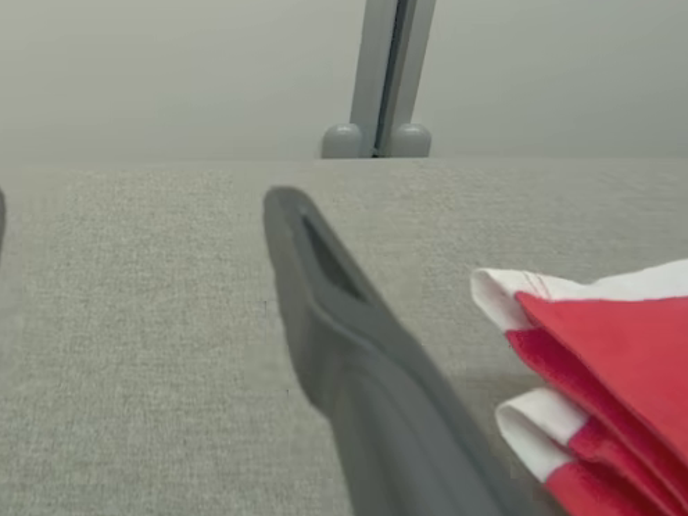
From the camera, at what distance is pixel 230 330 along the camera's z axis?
28.0cm

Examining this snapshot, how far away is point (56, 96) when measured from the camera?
0.67 meters

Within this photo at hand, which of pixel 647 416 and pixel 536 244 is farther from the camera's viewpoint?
pixel 536 244

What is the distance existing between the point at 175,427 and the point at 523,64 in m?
0.62

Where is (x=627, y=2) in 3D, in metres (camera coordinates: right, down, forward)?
(0.272, -0.253, 0.724)

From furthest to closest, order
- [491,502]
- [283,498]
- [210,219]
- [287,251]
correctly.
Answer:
[210,219], [283,498], [287,251], [491,502]

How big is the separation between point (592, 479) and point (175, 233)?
0.698 feet

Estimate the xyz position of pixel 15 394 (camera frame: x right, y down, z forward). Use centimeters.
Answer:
(-11.7, 5.1, 23.8)

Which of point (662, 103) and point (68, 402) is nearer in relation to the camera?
point (68, 402)

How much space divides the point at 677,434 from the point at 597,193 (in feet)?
0.81

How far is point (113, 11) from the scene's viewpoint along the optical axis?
627mm

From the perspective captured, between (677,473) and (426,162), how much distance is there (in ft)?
0.90

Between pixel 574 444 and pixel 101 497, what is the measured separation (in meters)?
0.13

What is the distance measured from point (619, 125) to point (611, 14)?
131 mm

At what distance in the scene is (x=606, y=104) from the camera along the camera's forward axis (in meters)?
0.80

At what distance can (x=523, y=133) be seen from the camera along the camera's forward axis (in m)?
0.80

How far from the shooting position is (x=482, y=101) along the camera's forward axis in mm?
771

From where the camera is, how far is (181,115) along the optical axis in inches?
28.06

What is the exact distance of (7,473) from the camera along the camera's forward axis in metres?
0.21

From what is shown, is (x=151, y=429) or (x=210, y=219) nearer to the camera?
(x=151, y=429)

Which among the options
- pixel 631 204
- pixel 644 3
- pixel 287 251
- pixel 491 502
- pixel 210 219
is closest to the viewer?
pixel 491 502

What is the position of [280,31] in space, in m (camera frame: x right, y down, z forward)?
(-0.058, -0.230, 0.676)

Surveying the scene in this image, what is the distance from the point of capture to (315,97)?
28.77 inches
